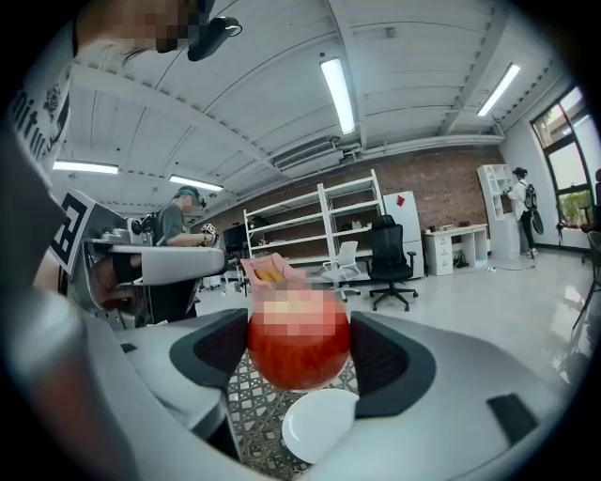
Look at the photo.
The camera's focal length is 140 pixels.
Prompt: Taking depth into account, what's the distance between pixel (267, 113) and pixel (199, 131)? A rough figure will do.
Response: ~1.0 m

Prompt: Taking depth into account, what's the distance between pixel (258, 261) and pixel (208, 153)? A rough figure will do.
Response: ~2.0 m

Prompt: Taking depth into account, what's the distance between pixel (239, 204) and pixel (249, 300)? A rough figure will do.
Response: ~2.6 m

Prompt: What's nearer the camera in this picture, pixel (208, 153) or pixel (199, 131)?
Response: pixel (199, 131)

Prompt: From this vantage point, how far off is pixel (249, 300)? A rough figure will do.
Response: ~2.3 m

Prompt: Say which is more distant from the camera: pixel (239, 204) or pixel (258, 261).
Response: pixel (239, 204)

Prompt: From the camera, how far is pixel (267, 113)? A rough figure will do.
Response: ~1.4 m

